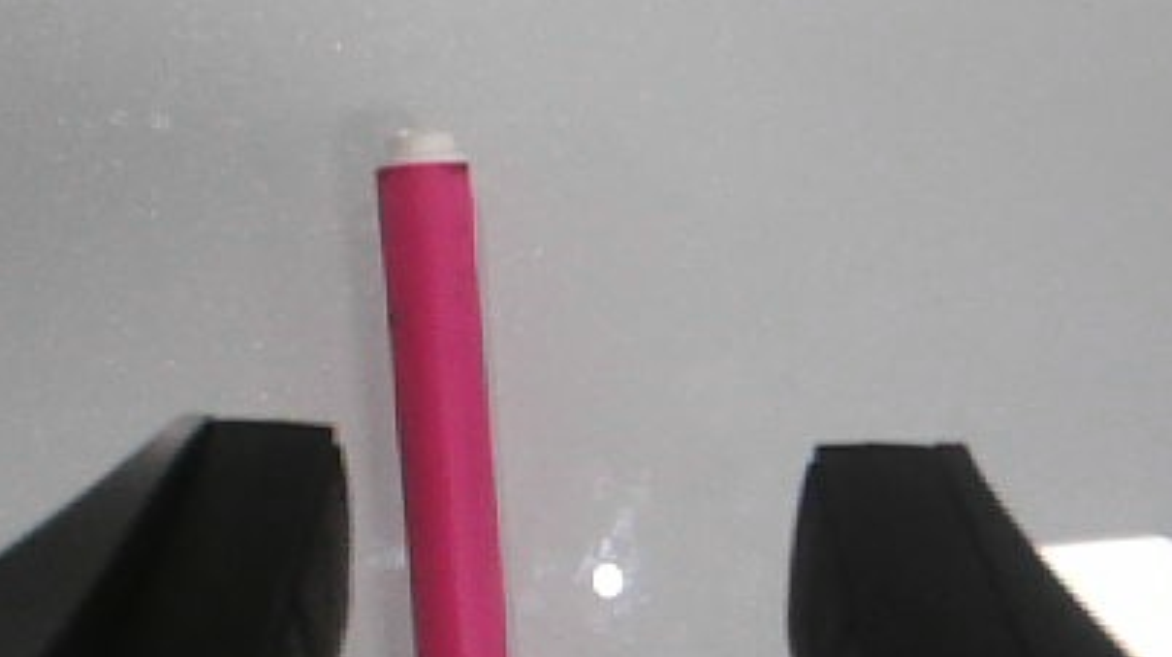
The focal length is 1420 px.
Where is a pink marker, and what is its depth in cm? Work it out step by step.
Pixel: (428, 216)
Endpoints: (406, 510), (496, 502)
Size in pixels = √((496 − 406)² + (510 − 502)²) = 90 px
Physical size ≈ 1.5 cm
Depth = focal length × physical size ÷ size in pixels = 1420 × 1.5 ÷ 90 = 23.7 cm
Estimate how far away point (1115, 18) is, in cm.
26.3
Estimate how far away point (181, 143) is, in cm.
24.6
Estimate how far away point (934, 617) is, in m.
0.090
